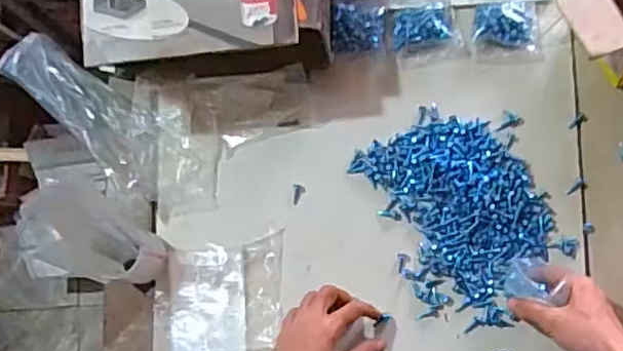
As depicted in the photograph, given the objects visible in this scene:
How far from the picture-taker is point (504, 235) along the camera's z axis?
2.103ft

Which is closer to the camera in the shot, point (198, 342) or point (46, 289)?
point (198, 342)

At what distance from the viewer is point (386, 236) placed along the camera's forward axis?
0.674 meters

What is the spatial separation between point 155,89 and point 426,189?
31.6 cm

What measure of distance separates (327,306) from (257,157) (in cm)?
19.6

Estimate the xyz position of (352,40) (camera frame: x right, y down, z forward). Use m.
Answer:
(0.051, -0.147, 0.722)

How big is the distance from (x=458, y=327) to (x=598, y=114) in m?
0.285

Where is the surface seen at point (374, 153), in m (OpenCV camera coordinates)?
(0.073, -0.022, 0.693)

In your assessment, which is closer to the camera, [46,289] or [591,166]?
[591,166]

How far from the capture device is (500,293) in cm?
62.8

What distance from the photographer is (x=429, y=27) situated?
0.707 meters

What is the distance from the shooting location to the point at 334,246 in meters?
0.687

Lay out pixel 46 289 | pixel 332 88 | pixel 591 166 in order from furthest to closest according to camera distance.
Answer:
pixel 46 289
pixel 332 88
pixel 591 166

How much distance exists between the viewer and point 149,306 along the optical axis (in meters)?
0.697

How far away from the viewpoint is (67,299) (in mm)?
1538

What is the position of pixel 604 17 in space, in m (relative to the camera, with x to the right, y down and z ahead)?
(0.280, -0.149, 0.582)

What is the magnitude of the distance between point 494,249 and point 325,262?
185 mm

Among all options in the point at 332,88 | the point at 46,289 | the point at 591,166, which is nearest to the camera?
the point at 591,166

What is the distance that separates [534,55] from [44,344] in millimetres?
1333

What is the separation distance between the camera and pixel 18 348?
60.86 inches

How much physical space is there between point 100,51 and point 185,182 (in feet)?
0.496

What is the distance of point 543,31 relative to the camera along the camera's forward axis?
69.7 cm

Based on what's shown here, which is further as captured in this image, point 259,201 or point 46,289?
point 46,289
